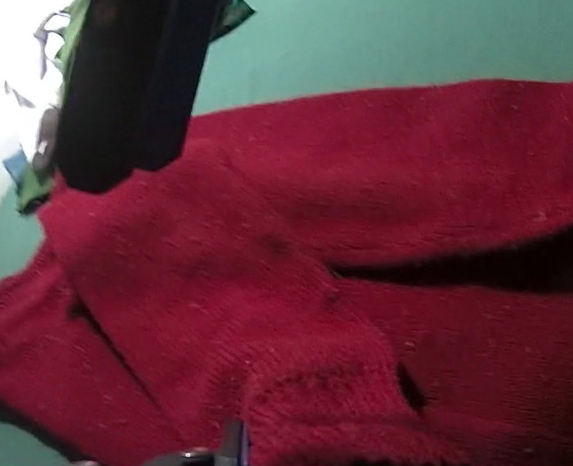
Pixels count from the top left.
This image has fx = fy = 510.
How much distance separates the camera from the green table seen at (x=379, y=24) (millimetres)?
I'd estimate 359 millimetres.

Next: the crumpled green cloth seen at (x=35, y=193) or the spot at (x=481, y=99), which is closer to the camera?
The closer one is the spot at (x=481, y=99).

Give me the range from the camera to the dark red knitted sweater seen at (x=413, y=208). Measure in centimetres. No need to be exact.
Somewhere near 22 centimetres.

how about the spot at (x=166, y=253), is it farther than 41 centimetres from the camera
No.

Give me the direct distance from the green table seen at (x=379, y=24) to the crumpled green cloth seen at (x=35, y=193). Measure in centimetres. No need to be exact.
About 40 centimetres, straight-line.

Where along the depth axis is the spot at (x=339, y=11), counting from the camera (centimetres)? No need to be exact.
40 centimetres, roughly.

